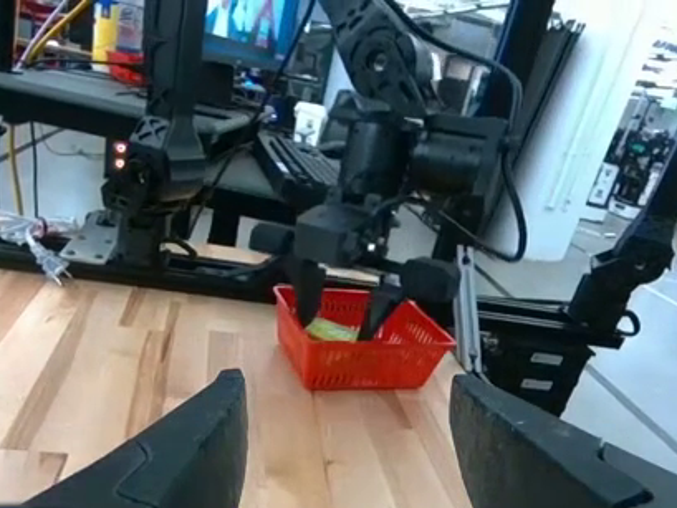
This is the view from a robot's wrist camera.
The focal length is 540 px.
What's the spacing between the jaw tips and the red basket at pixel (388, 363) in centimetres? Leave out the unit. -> 39.1
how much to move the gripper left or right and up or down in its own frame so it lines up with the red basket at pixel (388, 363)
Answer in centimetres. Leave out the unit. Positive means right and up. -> [6.7, -16.5]
